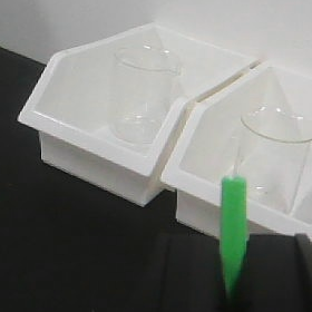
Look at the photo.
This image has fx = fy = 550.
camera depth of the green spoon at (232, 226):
0.111 m.
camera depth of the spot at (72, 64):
0.580 m.
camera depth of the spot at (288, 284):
0.095 m.
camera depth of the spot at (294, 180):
0.523 m.
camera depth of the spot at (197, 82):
0.672 m.
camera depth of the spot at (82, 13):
0.764 m.
